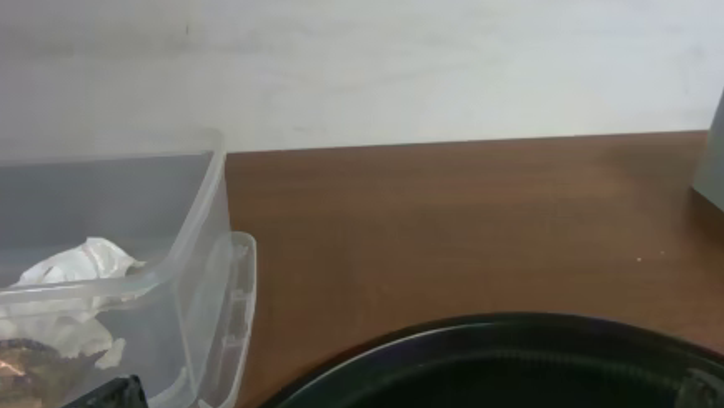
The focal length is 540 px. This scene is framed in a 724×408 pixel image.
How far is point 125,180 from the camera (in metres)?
0.407

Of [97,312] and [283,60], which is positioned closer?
[97,312]

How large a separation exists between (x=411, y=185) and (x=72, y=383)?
1.105 feet

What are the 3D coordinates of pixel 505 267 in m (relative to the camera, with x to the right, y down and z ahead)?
(0.112, 0.049, 0.413)

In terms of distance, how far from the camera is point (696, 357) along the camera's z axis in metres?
0.292

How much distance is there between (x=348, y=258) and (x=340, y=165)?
6.88 inches

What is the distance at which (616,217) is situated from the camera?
46.6 cm

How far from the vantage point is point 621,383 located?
0.983 feet

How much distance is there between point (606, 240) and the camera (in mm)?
435

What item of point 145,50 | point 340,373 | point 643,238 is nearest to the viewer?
point 340,373

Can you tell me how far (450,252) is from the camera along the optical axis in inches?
17.07

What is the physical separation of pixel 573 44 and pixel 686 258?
28.2 cm

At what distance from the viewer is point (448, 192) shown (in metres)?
0.522

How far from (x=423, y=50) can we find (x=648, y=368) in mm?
395

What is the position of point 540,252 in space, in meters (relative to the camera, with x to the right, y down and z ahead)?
(0.145, 0.039, 0.426)

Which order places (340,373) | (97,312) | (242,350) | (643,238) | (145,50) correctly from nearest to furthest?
(97,312) < (340,373) < (242,350) < (643,238) < (145,50)

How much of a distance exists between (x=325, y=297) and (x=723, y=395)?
1.083ft

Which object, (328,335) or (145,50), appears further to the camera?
(145,50)

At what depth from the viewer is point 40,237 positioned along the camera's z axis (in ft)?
1.420

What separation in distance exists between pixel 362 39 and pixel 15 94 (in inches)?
14.04

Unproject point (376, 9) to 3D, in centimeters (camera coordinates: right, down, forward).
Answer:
(1.7, -20.0, 55.9)

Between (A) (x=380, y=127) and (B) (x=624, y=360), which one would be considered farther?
(A) (x=380, y=127)

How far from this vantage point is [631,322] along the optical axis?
1.145 feet
